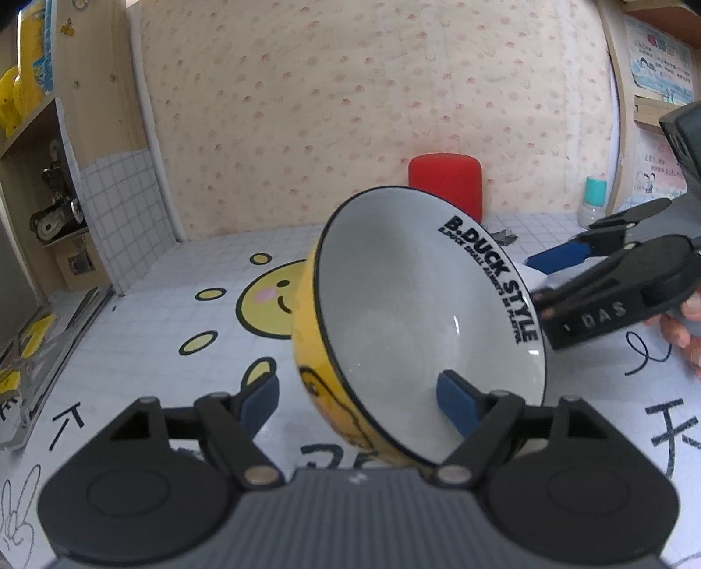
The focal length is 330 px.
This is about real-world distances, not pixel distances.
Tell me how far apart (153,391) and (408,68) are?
0.376 m

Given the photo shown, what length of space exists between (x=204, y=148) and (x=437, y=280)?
348 millimetres

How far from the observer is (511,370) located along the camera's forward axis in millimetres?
138

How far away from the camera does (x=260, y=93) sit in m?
0.300

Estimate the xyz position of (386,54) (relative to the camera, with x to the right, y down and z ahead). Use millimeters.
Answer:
(31, -261, 269)

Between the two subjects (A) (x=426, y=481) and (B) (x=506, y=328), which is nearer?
(A) (x=426, y=481)

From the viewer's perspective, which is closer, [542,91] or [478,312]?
[478,312]

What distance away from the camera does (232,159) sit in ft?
1.154

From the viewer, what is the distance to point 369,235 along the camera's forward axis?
0.124 m

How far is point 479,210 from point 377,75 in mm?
182

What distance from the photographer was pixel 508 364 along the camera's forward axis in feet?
0.461

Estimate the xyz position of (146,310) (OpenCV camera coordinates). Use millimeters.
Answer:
(-209, 8, 274)

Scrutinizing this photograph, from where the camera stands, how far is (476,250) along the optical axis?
0.496 feet

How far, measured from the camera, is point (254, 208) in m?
0.391

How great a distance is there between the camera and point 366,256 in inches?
4.98

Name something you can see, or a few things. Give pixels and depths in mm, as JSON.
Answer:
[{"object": "yellow bowl", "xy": [412, 315], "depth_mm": 148}]

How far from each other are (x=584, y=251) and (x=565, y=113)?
0.702 ft

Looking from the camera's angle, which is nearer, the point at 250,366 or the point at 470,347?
the point at 470,347
